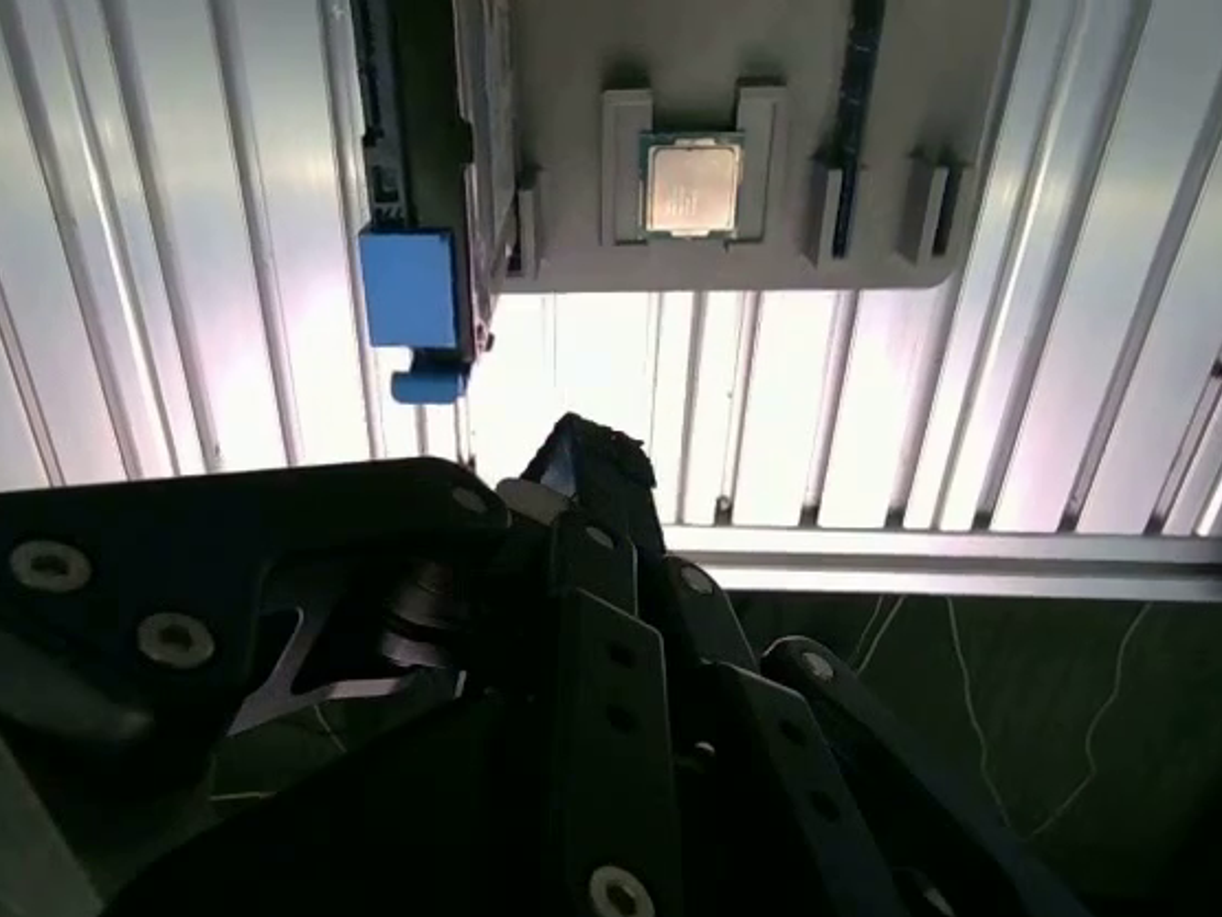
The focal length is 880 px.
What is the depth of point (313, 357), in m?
0.38
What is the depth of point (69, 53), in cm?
32.1
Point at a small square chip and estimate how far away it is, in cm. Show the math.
Position in the image: (689, 170)
Edge pixels: (692, 135), (692, 236)
Size in pixels = 236 − 135 = 101 px
True size ≈ 3.5 cm
Depth = focal length × true size ÷ size in pixels = 880 × 3.5 ÷ 101 = 30.5 cm
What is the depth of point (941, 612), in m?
1.44
